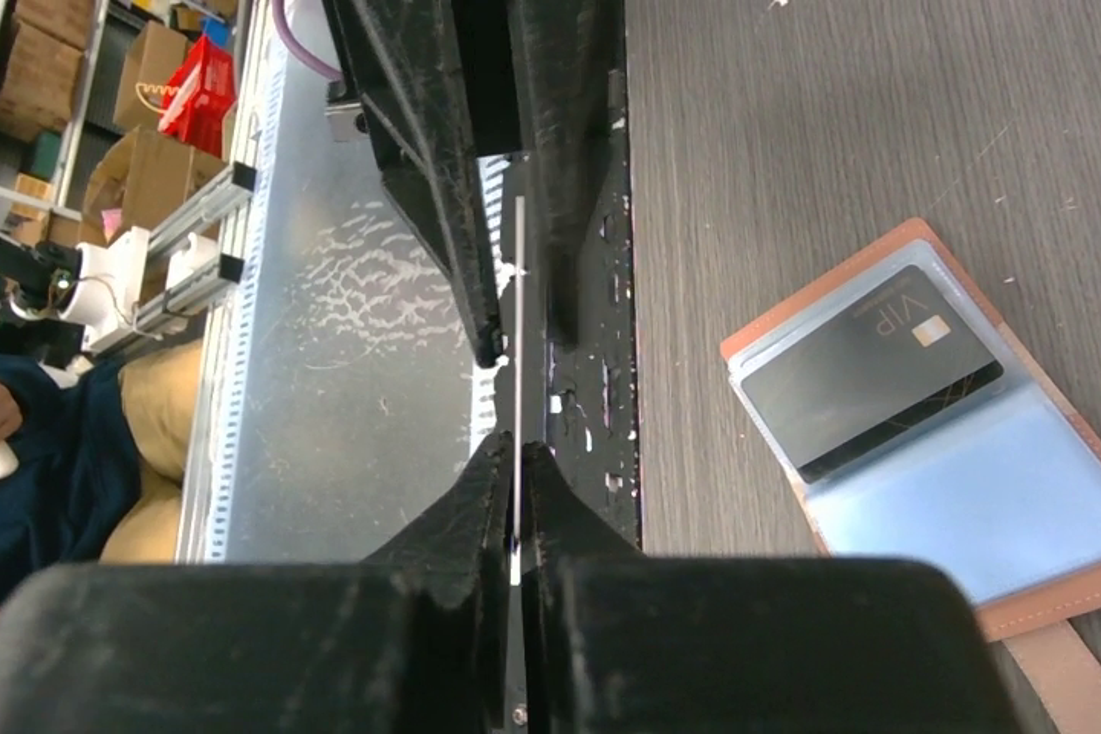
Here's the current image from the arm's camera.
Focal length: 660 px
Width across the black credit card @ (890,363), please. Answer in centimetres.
~5.3 centimetres
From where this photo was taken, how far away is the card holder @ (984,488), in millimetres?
~240 millimetres
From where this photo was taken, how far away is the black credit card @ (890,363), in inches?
~10.3 inches
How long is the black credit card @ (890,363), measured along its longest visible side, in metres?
~0.084 metres
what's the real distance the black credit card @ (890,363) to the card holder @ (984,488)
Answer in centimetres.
~5.6 centimetres
